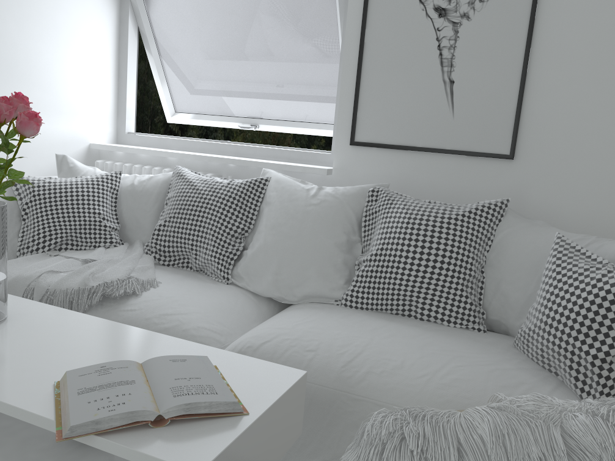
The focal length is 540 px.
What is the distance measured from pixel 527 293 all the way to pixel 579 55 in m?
1.02

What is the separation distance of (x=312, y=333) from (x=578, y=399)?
76cm

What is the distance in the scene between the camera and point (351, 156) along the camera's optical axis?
254cm

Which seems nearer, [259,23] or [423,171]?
[423,171]

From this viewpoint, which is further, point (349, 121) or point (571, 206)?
point (349, 121)

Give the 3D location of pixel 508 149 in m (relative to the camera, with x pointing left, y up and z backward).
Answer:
(-0.84, 0.34, -2.26)

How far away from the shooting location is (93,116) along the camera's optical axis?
9.94 ft

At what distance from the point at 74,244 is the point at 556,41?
2161mm

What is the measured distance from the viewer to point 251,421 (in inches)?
40.6

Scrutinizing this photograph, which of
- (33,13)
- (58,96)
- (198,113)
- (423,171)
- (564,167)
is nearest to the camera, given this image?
(564,167)

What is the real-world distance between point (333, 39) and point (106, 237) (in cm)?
150

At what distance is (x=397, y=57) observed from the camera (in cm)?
239

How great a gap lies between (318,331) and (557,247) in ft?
2.54

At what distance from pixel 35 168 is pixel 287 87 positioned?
139 centimetres

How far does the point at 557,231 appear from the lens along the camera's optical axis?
1.86m

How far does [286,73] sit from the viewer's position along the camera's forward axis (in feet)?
9.90

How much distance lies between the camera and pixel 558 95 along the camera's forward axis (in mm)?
2177

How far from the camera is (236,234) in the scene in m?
2.24

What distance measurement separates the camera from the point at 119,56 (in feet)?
10.3

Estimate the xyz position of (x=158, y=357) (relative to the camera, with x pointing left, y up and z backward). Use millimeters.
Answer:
(328, -279, -1189)

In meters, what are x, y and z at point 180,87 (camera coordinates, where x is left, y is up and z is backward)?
(0.79, 0.89, -3.36)

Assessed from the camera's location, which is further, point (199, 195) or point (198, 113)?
point (198, 113)

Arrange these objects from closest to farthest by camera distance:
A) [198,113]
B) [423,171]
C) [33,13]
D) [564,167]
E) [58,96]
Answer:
[564,167] → [423,171] → [33,13] → [58,96] → [198,113]
